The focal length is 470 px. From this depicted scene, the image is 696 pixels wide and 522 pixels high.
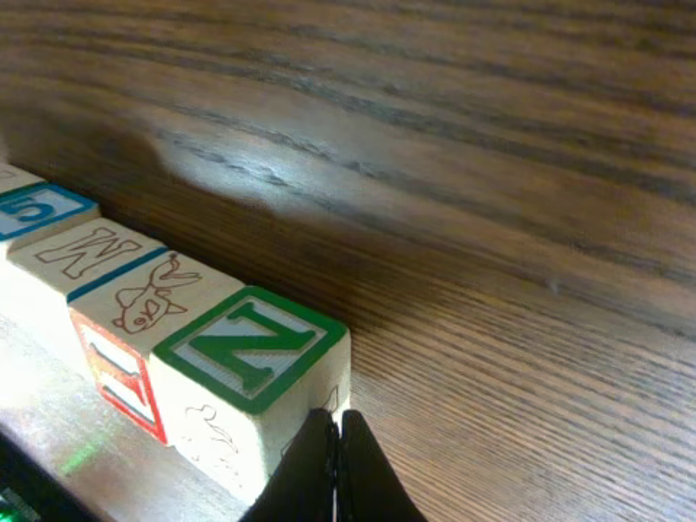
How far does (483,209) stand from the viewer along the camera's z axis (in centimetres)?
8.1

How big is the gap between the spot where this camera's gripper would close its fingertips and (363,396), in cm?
2.5

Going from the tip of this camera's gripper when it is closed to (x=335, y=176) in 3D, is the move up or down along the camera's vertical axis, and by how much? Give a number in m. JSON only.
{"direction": "up", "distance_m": 0.051}

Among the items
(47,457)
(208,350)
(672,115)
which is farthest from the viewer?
(47,457)

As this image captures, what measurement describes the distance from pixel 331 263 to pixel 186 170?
4.5cm

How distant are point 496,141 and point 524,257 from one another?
2.0 centimetres

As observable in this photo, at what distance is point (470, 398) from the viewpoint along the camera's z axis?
0.100 metres

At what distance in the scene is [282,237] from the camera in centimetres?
10.9

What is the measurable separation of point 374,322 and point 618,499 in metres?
0.058

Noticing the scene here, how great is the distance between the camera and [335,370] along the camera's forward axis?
0.103 metres

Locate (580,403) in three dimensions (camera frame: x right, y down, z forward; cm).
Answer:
(4.3, 2.6, 8.7)

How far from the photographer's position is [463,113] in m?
0.075

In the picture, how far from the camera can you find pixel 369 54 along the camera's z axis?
7.9 cm

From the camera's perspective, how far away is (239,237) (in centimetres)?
11.6

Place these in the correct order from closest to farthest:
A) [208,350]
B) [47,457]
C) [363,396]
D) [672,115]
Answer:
[672,115], [208,350], [363,396], [47,457]

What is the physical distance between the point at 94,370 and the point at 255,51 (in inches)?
3.39

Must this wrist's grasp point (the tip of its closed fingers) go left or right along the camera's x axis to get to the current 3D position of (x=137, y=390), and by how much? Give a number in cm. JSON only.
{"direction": "left", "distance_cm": 4.5}

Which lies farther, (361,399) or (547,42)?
(361,399)

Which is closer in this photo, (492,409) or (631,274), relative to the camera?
(631,274)

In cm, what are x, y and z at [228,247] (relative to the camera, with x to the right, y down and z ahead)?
(-3.1, -0.4, 12.1)

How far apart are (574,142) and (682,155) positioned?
0.013m

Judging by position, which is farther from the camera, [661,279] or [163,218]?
[163,218]

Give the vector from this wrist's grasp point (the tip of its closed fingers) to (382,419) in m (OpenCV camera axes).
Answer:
(0.012, 0.005, 0.024)

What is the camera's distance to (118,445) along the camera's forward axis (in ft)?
0.788

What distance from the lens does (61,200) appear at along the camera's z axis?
142mm

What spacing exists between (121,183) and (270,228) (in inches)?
2.18

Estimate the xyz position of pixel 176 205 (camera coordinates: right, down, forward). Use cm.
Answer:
(-4.6, -1.5, 12.4)
